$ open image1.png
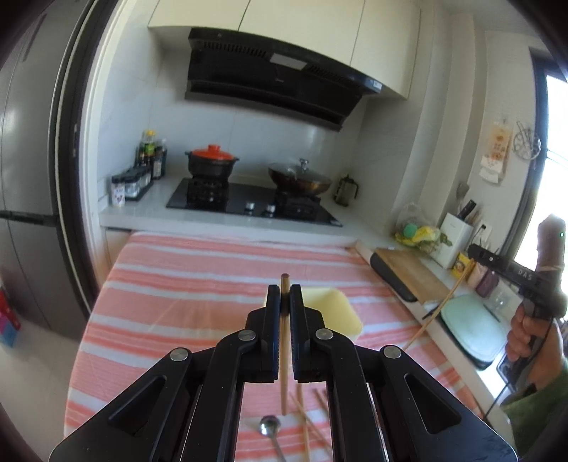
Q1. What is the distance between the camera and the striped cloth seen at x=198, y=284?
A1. Roughly 511 millimeters from the viewpoint.

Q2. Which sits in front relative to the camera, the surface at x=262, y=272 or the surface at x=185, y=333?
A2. The surface at x=185, y=333 is closer to the camera.

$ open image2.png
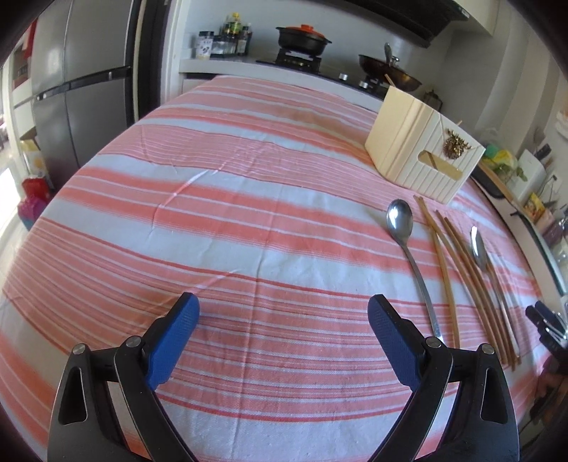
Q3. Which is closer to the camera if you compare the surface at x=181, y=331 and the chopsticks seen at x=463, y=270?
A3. It's the surface at x=181, y=331.

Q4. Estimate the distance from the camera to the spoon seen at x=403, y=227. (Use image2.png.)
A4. Roughly 192 millimeters.

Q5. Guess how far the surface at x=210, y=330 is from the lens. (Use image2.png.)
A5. It's 105 millimeters away.

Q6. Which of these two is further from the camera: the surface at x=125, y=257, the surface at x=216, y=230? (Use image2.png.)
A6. My answer is the surface at x=216, y=230.

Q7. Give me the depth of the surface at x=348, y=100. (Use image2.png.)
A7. Maybe 603 millimeters.

